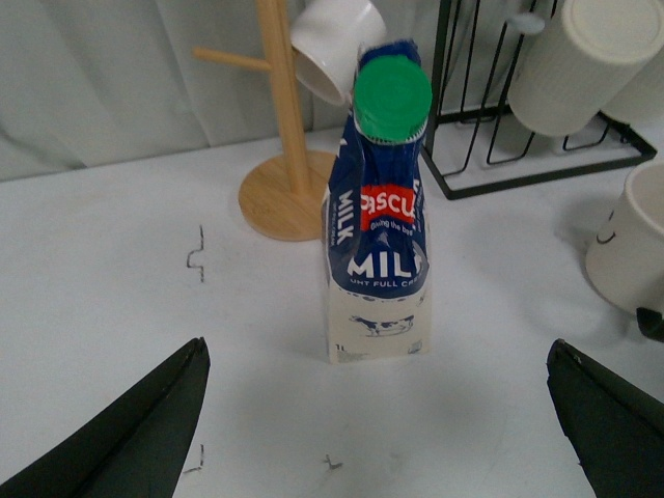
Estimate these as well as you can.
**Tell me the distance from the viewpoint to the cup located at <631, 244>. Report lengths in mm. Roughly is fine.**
approx. 278 mm

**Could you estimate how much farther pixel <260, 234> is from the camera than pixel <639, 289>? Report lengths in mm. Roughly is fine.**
approx. 100 mm

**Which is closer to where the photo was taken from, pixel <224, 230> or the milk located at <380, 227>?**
the milk located at <380, 227>

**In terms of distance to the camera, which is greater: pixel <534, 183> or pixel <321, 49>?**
pixel <534, 183>

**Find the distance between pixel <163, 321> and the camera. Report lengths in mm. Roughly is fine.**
approx. 337 mm

